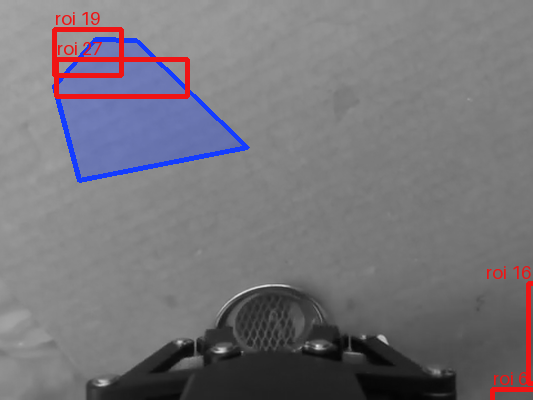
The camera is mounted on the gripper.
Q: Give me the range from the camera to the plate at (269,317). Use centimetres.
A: 24 cm.
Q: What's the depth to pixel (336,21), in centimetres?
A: 21 cm.
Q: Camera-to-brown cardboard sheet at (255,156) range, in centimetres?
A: 23 cm.
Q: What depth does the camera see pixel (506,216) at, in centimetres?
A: 25 cm.
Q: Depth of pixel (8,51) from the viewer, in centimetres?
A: 20 cm.
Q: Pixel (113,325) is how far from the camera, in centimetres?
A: 26 cm.
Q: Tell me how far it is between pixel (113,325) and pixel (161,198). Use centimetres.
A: 8 cm.
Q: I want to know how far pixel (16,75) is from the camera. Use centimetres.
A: 21 cm.
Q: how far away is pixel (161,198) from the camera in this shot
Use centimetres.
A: 23 cm.
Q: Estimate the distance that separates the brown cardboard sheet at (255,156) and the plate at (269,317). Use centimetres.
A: 8 cm.
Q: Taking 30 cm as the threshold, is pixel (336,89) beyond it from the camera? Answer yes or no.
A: No.
